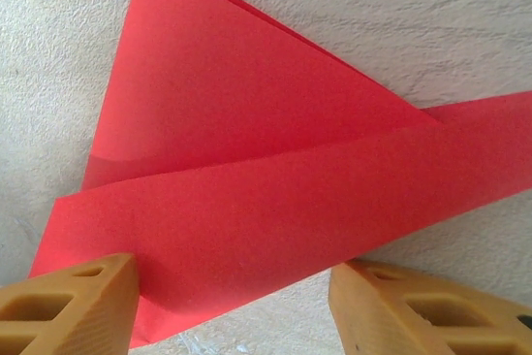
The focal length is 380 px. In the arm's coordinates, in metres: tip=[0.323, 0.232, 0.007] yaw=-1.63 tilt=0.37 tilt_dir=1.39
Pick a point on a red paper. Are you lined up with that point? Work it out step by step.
Red paper: at (252, 164)
Spot straight below the gripper: (240, 270)
Error right in the image: about 0.003 m
Error up in the image: about 0.031 m
Image right, in the arm's axes = (cos(yaw), sin(yaw)) = (cos(-1.63), sin(-1.63)) = (-0.059, -0.998)
Image up, in the arm's axes = (-sin(yaw), cos(yaw)) = (0.998, -0.059)
Move = error right * image right + error up * image up = 0.003 * (-0.059, -0.998) + 0.031 * (0.998, -0.059) = (0.031, -0.005) m
New position = tip + move = (0.323, 0.232) + (0.031, -0.005) = (0.354, 0.227) m
Distance to move = sqrt(0.031^2 + (-0.005)^2) = 0.031 m
Lined up (within 0.02 m)? 0.031 >= 0.02, so no
